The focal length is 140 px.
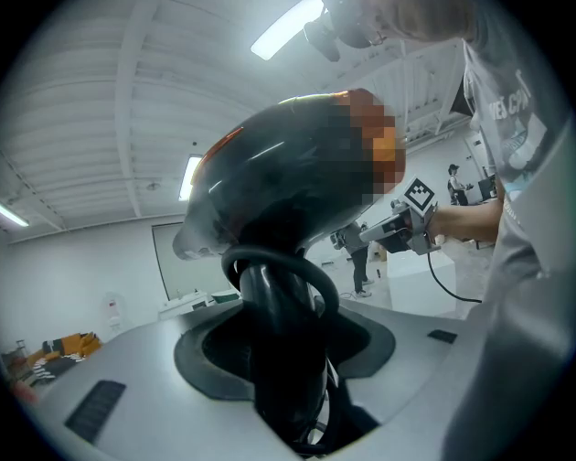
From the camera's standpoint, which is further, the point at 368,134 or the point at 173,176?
the point at 173,176

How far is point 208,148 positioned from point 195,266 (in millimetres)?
2731

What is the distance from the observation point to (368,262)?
360.9 centimetres

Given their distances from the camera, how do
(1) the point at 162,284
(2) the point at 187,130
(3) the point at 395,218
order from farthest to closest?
(1) the point at 162,284 → (2) the point at 187,130 → (3) the point at 395,218

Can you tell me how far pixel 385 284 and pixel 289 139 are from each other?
2958 mm

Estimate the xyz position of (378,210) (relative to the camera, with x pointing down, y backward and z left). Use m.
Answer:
(-0.595, -3.764, -2.738)

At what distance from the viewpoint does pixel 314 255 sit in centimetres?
549.8

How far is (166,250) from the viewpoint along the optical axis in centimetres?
257.9

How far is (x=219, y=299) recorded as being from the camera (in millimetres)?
2619

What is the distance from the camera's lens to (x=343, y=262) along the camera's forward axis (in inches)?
170.59

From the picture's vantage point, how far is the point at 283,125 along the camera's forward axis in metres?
0.061

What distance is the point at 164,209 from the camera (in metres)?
2.494

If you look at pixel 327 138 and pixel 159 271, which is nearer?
pixel 327 138

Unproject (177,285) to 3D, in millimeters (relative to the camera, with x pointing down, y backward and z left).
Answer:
(1271, -2528, 2505)

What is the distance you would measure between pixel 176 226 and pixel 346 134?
3.987 meters

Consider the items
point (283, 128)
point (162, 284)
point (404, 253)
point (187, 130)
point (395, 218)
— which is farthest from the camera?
point (162, 284)

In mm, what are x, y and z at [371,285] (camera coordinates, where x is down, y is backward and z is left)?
(1067, -2333, -1611)

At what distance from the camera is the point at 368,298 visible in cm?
197.4

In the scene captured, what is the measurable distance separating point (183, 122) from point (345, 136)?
1.963m

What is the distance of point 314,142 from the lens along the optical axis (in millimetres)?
62

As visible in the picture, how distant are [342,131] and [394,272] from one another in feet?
6.071

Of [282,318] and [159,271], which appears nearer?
[282,318]
